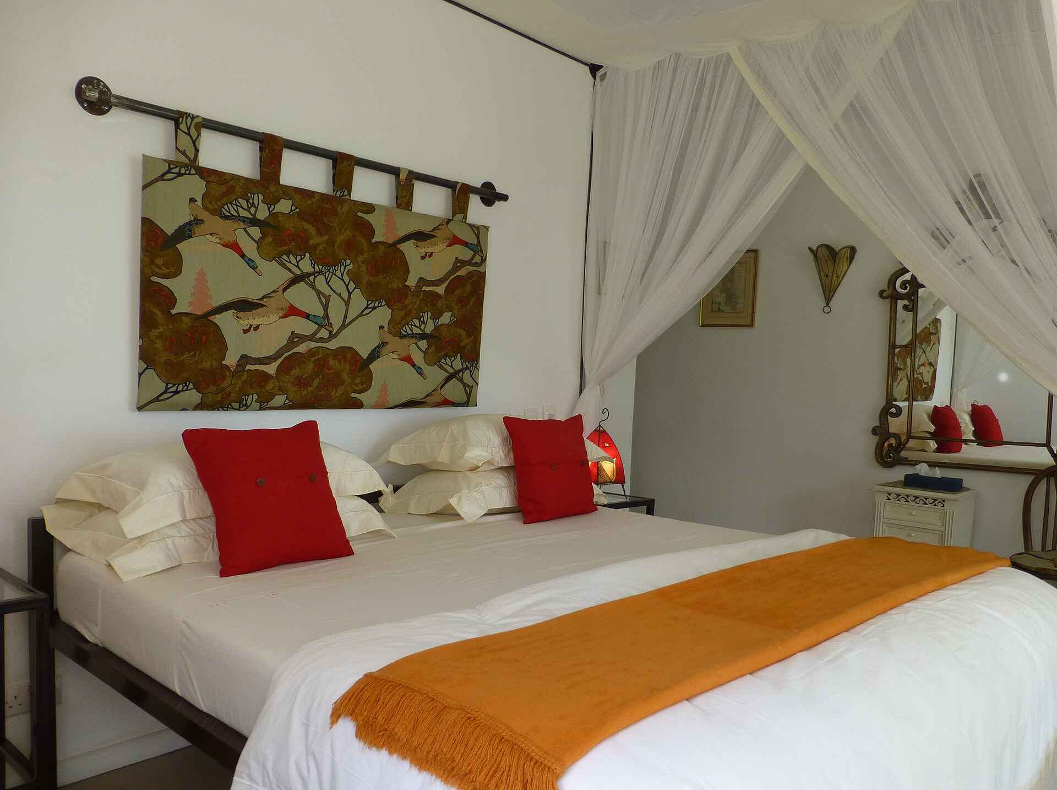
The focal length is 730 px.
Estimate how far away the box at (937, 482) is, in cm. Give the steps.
Edges: (903, 479), (963, 486)
True span ~ 25.5 cm
Span in pixels = sqrt((963 - 903)**2 + (486 - 479)**2) = 60 px
Distance from the camera = focal length * true span / span in pixels = 730 * 25.5 / 60 = 310.2 cm
